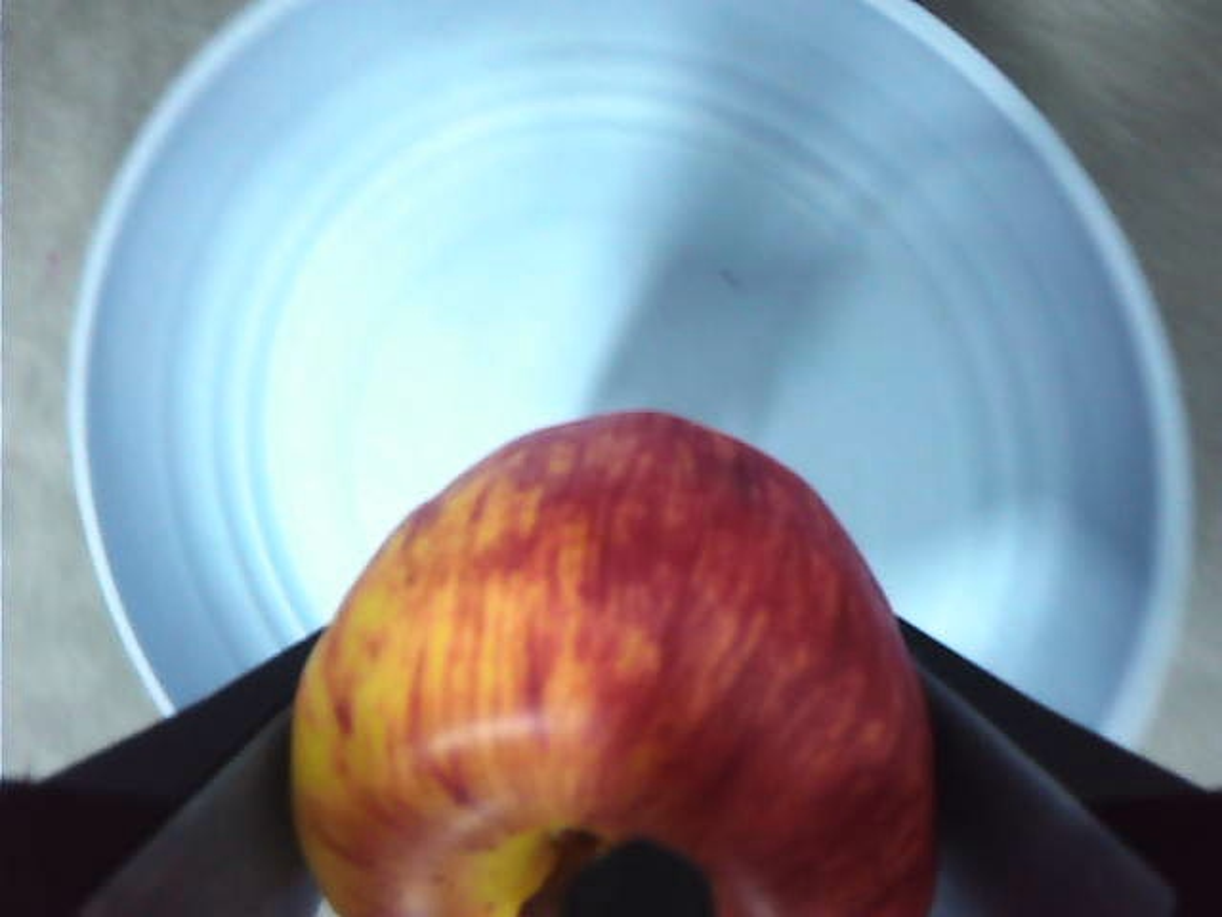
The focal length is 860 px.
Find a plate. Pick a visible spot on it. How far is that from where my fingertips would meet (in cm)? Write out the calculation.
Where the fingertips would meet: pixel (625, 622), depth ≈ 13.4 cm
Plate: pixel (631, 268), depth ≈ 16.6 cm
Ahead = object depth - fingertip depth = 16.6 - 13.4 = 3.2 cm
Right of the fingertips ≈ 0.1 cm
Down from the fingertips ≈ -6.2 cm
Straight-line distance = √(ahead² + right² + down²) = √(3.2² + 0.1² + (-6.2)²) = 7.0 cm
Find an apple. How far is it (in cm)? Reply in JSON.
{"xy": [621, 669], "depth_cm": 7.2}
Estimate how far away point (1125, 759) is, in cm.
8.7
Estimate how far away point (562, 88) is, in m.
0.159
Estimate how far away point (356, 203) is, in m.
0.172
